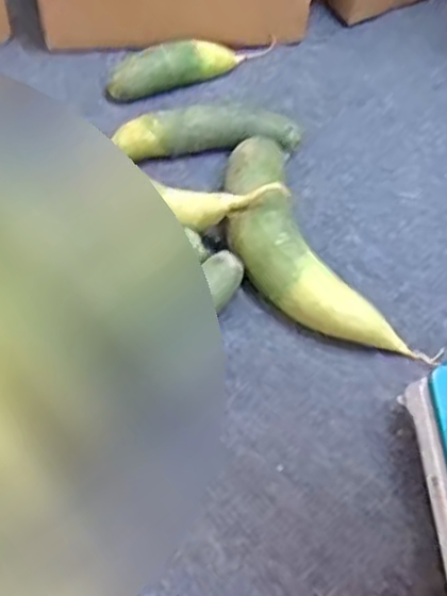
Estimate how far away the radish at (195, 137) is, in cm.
86.1
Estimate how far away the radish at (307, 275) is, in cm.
75.6
